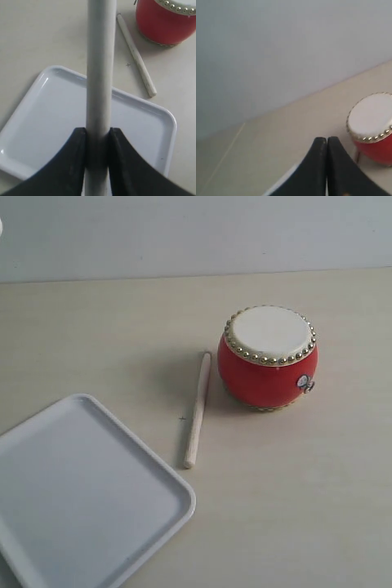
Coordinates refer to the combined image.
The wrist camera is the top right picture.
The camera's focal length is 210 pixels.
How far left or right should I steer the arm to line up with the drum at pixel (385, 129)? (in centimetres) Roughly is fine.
10 cm to the right

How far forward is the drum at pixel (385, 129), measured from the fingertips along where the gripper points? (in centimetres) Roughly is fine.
22 cm

